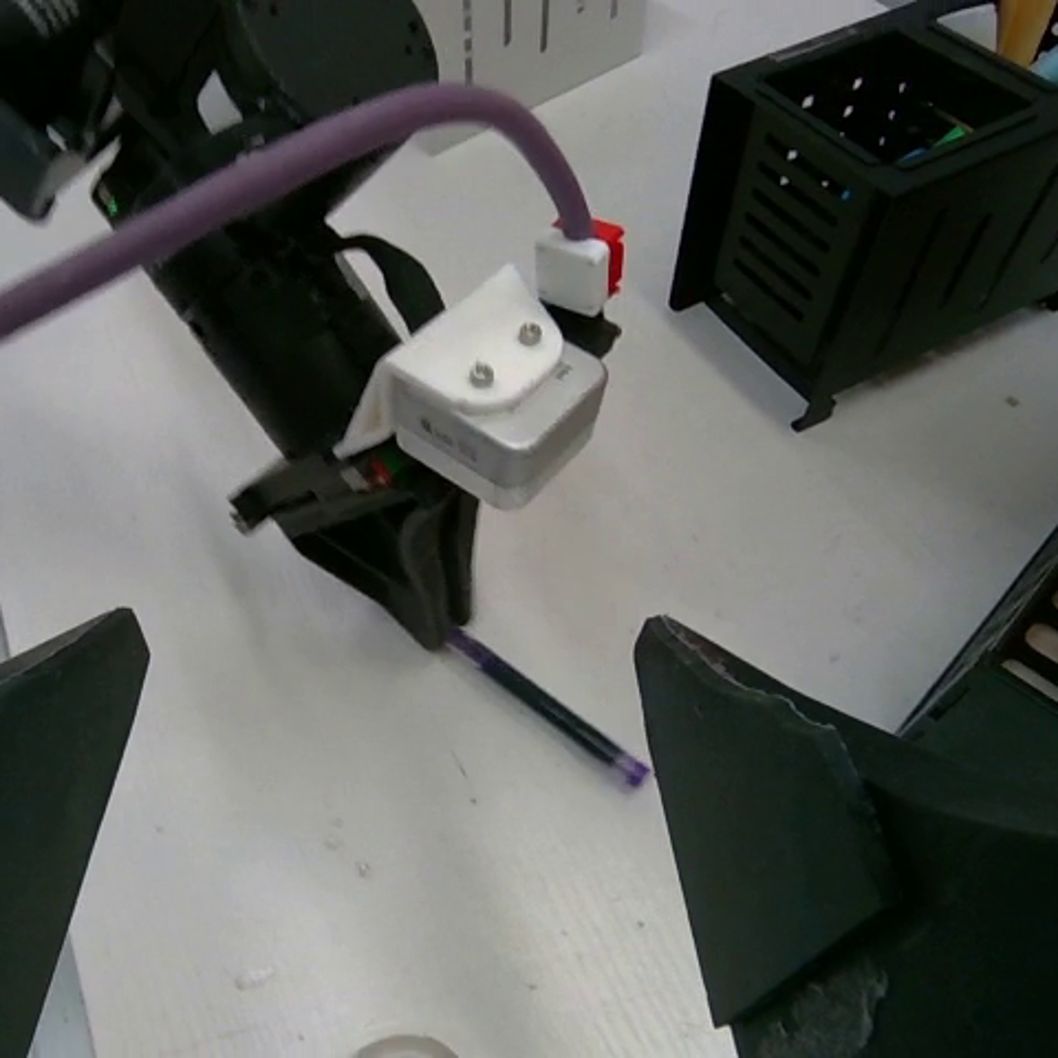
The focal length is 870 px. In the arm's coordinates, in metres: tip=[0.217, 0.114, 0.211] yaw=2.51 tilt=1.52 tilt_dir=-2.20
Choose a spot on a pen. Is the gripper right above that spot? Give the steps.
Pen: pixel (567, 721)
Where the gripper would land: (438, 912)
Error right in the picture ≈ 0.052 m
Error up in the picture ≈ 0.069 m
Picture right, in the arm's axes = (cos(yaw), sin(yaw)) = (cos(2.51), sin(2.51)) = (-0.807, 0.590)
Picture up, in the arm's axes = (-sin(yaw), cos(yaw)) = (-0.590, -0.807)
Move = error right · picture right + error up · picture up = 0.052 · (-0.807, 0.590) + 0.069 · (-0.590, -0.807) = (-0.083, -0.025) m
Target = tip + move = (0.217, 0.114) + (-0.083, -0.025) = (0.134, 0.089) m
Distance to move = √((-0.083)² + (-0.025)²) = 0.087 m
Lined up (within 0.02 m)? 0.087 ≥ 0.02, so no
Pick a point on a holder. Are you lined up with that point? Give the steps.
Holder: pixel (856, 236)
Where the gripper would land: (438, 912)
Error right in the picture ≈ 0.175 m
Error up in the picture ≈ 0.227 m
Picture right, in the arm's axes = (cos(yaw), sin(yaw)) = (cos(2.51), sin(2.51)) = (-0.807, 0.590)
Picture up, in the arm's axes = (-sin(yaw), cos(yaw)) = (-0.590, -0.807)
Move = error right · picture right + error up · picture up = 0.175 · (-0.807, 0.590) + 0.227 · (-0.590, -0.807) = (-0.275, -0.080) m
Target = tip + move = (0.217, 0.114) + (-0.275, -0.080) = (-0.058, 0.034) m
Distance to move = √((-0.275)² + (-0.080)²) = 0.286 m
Lined up (within 0.02 m)? 0.286 ≥ 0.02, so no
